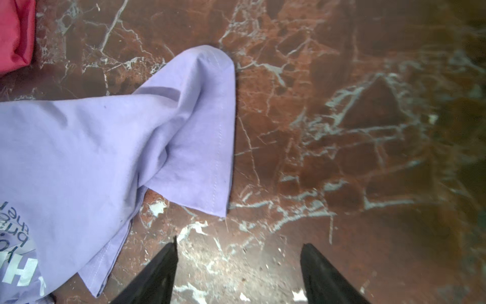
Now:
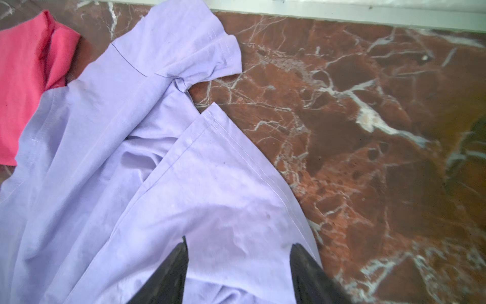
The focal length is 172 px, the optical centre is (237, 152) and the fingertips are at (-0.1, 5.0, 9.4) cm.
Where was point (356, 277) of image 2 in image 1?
[320, 112]
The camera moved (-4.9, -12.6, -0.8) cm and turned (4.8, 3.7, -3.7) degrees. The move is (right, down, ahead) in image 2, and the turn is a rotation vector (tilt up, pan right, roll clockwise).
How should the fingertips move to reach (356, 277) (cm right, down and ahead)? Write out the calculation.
Match in image 1: (320, 112)
Lens distortion: small
Without the rotation = (320, 112) rotated by (-4.8, -3.7, 3.7) degrees = (307, 133)
Parallax in y = 133 − 277 = -144 px
Pixels from centre = 133 − 152 = -19 px
Depth = (focal length × move down − pixels from centre × move ahead) / parallax = (172 × (-12.6) − (-19) × (-0.8)) / (-144) = (-2167.2 − 15.2) / (-144) = -2182.4 / (-144) = 15.2 cm
Right of the camera ≈ 10.6 cm
Down from the camera ≈ 10.4 cm
From the fingertips = (right, down, depth) − fingertips = (10.6, 10.4, 15.2) − (-0.1, 5.0, 9.4) = (10.7, 5.4, 5.8) cm
Between the fingers? no
